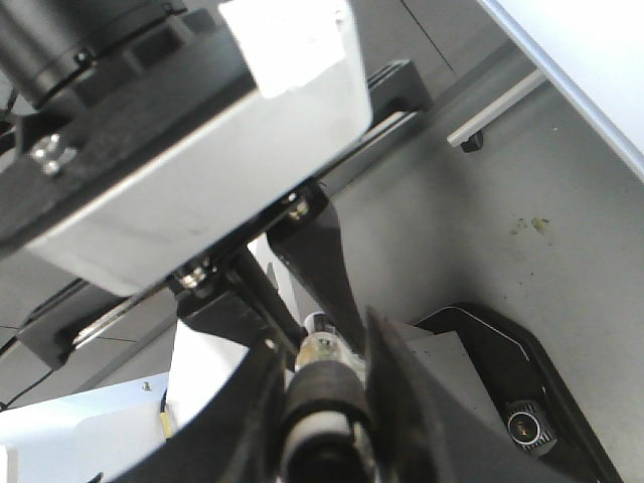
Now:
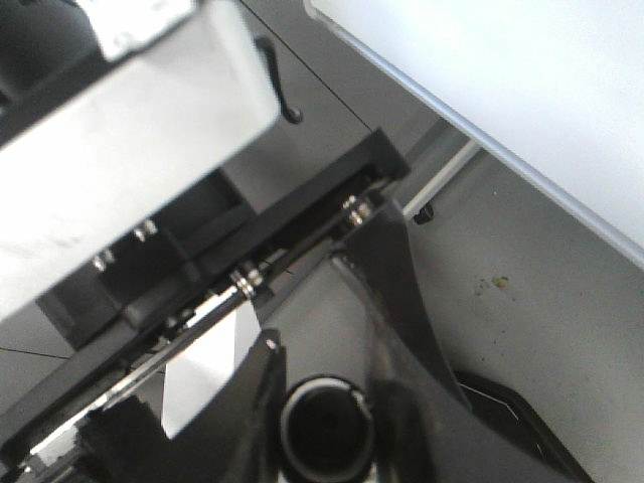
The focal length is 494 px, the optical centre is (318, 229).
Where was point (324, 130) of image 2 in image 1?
[379, 37]
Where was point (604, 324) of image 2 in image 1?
[640, 282]
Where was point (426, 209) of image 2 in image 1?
[476, 137]
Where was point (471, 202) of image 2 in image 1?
[526, 136]
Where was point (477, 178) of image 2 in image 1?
[538, 110]
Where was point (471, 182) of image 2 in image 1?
[530, 113]
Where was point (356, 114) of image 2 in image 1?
[417, 22]
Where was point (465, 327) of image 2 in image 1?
[493, 264]
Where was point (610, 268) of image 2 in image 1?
out of view
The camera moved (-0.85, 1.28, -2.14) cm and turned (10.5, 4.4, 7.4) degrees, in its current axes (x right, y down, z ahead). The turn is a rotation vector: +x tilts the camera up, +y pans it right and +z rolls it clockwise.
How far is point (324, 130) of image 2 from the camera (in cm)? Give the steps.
Same point in image 1: (379, 37)
Lens distortion: small
Without the rotation = (379, 37) rotated by (-10.5, -4.4, -7.4) degrees = (320, 132)
Shift in x = 320 - 324 = -4 px, too small to triangulate
Depth by eye: about 103.6 cm
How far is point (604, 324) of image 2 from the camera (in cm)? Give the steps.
Same point in image 1: (640, 282)
Lens distortion: small
Without the rotation = (640, 282) rotated by (-10.5, -4.4, -7.4) degrees = (606, 332)
Shift in y = 332 - 324 = 8 px, too small to triangulate
Depth by eye: about 92.8 cm
